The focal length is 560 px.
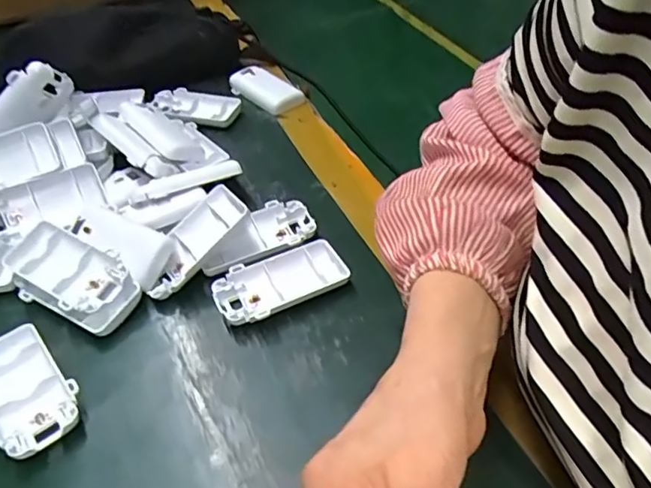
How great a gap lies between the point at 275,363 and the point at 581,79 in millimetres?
246

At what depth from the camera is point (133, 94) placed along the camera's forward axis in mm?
649

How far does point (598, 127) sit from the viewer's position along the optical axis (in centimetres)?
23.9

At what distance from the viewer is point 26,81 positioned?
464 mm

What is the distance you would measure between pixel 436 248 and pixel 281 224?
0.197 meters

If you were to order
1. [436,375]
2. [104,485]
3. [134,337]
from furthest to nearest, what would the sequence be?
[134,337] → [104,485] → [436,375]

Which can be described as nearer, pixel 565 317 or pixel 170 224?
pixel 565 317

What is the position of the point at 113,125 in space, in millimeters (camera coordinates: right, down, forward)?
(-195, -110, 519)

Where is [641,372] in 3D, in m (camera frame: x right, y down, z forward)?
(0.113, 0.046, 0.198)

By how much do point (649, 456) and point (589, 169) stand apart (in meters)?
0.121

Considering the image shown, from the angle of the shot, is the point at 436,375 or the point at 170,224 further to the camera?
the point at 170,224

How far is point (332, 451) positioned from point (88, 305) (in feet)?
0.789

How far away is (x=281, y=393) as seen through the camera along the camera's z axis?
35.1 cm

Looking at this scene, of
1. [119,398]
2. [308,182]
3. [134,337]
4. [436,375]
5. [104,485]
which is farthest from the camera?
[308,182]

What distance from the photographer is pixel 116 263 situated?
404mm

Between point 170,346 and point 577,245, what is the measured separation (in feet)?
0.870

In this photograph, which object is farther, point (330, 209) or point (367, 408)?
point (330, 209)

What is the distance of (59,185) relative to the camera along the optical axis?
0.459 meters

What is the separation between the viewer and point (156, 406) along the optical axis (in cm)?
34.8

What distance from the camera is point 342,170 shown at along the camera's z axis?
519mm

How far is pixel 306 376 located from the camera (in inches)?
14.11

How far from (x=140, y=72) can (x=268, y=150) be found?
8.36 inches

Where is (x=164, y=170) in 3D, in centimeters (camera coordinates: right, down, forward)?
(-13.9, -6.4, 48.8)
